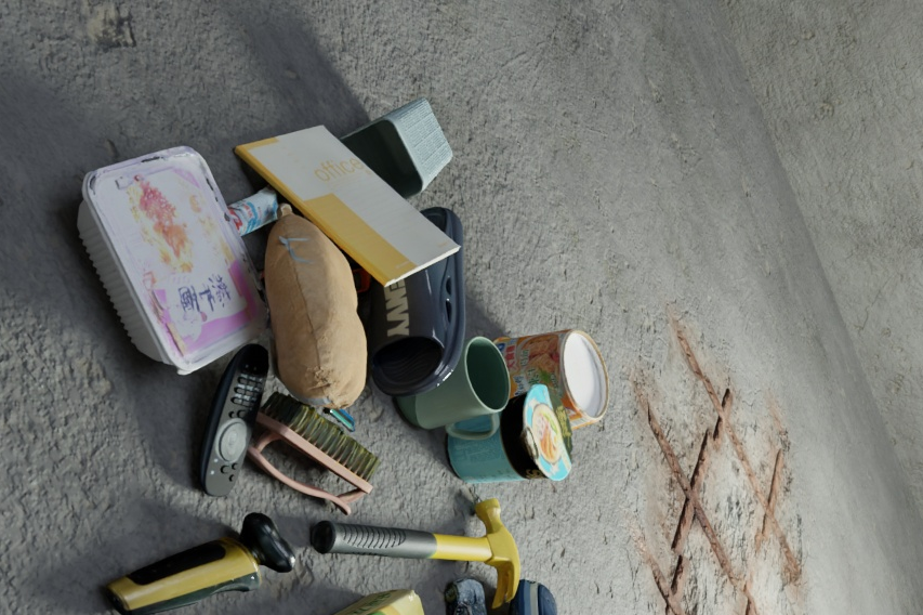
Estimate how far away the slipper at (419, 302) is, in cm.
106.6
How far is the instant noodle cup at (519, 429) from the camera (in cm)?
114.9
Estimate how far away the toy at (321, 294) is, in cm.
88.4
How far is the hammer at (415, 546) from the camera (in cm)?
104.6
